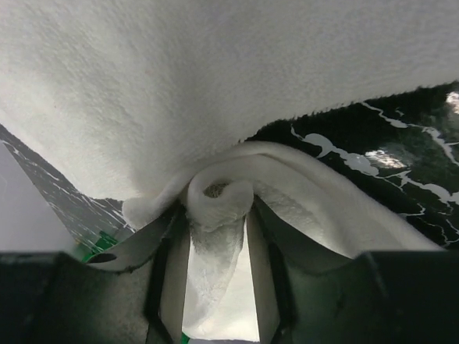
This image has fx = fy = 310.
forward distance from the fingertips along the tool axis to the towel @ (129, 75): 0.3 inches
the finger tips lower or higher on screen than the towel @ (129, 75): lower
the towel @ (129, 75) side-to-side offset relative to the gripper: 1.2 inches left
